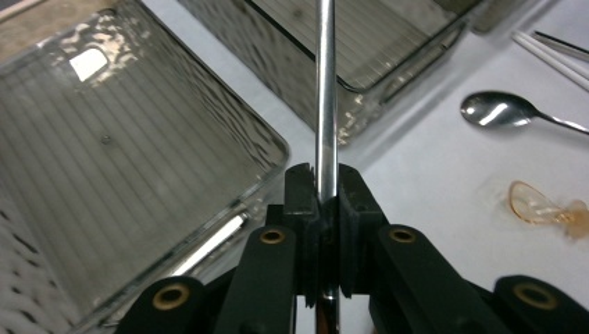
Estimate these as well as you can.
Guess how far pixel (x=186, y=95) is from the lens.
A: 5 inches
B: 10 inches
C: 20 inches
B: 10 inches
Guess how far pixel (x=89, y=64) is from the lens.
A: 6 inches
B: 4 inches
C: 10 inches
C: 10 inches
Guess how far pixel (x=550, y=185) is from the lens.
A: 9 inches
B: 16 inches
A: 9 inches
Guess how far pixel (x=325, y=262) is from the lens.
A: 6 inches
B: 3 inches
B: 3 inches
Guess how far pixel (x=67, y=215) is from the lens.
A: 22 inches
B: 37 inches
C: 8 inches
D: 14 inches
C: 8 inches
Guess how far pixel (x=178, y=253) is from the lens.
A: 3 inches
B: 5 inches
B: 5 inches
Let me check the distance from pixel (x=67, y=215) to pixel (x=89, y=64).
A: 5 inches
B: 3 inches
A: 5 inches
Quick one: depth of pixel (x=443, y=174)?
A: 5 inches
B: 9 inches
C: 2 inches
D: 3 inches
B: 9 inches
